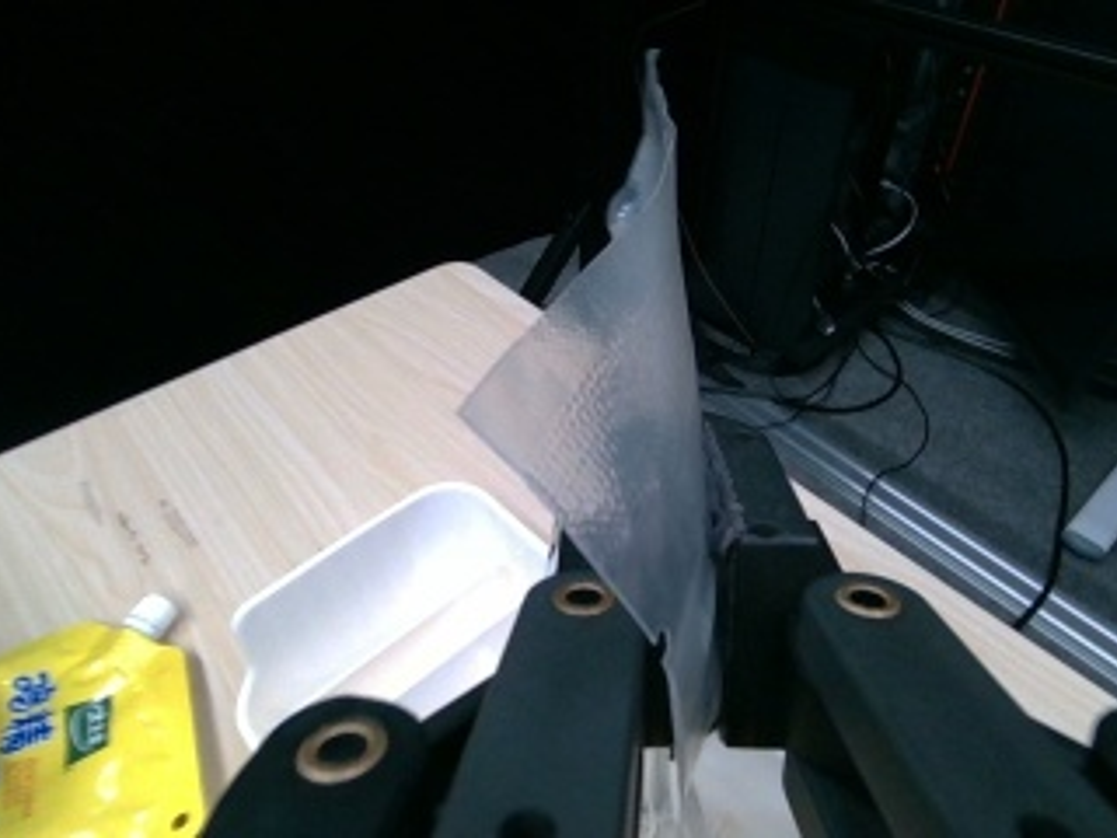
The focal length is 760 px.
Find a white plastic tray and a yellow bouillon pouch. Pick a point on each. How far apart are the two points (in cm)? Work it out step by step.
White plastic tray: at (378, 623), depth ~ 38.2 cm
Yellow bouillon pouch: at (40, 745), depth ~ 35.5 cm
Offset across the image ~ 16.0 cm
Depth offset = 38.2 - 35.5 = 2.7 cm
Distance = sqrt(offset across the image**2 + depth offset**2) = sqrt(16.0**2 + 2.7**2) = 16.2 cm
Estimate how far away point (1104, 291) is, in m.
1.26
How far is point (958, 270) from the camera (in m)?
1.76
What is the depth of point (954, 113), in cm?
152.6
